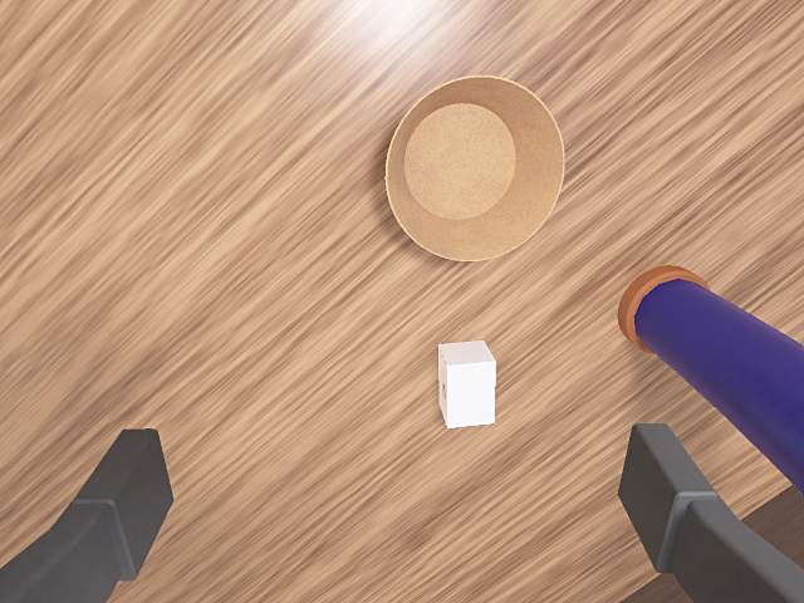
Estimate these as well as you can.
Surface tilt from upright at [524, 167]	20°
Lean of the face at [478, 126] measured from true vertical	90°
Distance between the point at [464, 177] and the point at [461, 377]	18.1 centimetres
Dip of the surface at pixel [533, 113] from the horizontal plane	70°
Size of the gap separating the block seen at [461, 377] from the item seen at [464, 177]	10.5 centimetres
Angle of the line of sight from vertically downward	23°
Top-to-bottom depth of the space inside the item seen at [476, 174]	5.6 centimetres
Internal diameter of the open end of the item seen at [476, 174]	13.9 centimetres
